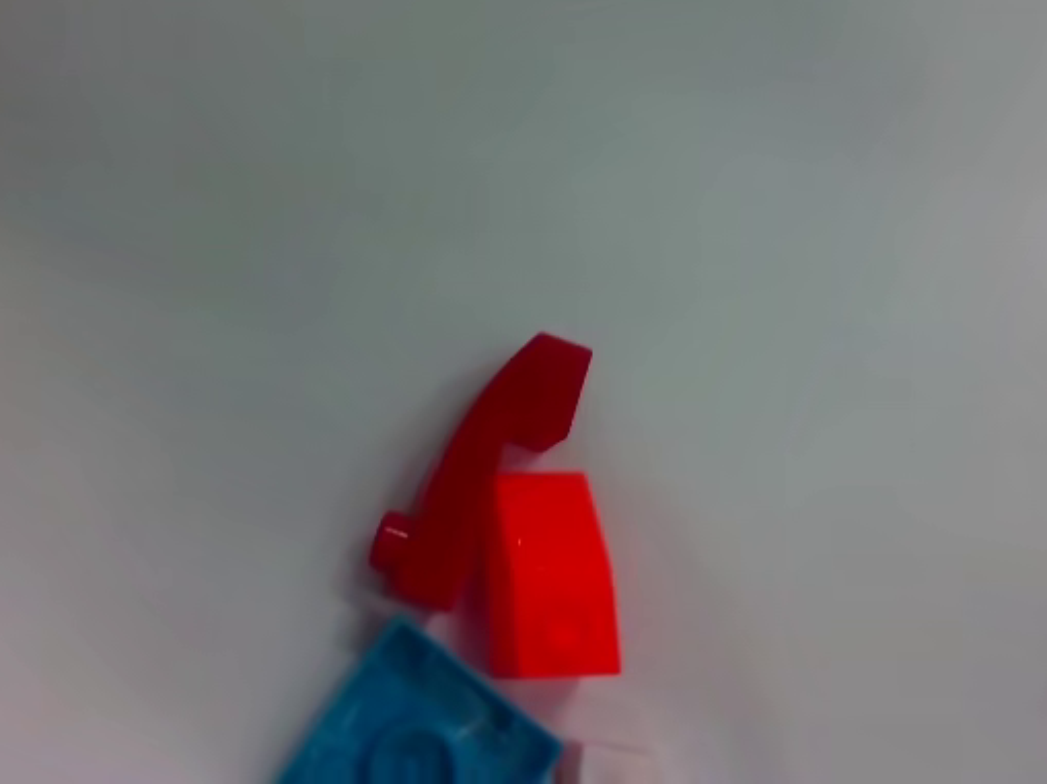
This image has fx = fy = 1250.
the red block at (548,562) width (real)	0.019 m
